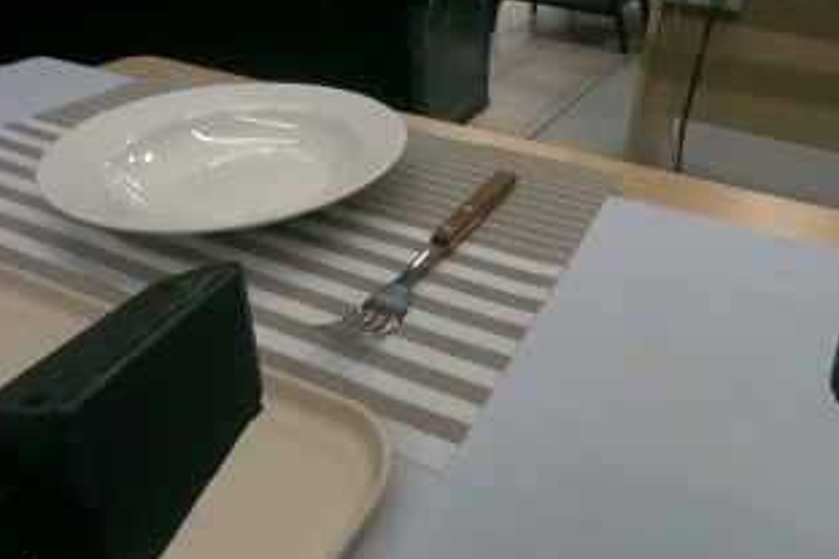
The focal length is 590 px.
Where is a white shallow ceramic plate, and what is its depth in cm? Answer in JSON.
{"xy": [225, 157], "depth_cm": 41.0}
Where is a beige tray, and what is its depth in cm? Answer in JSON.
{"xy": [284, 509], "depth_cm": 20.9}
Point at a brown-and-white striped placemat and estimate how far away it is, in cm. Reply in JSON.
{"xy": [325, 257], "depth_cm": 33.6}
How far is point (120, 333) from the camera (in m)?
0.066
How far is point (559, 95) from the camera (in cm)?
263.3
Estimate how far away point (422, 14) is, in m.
1.567
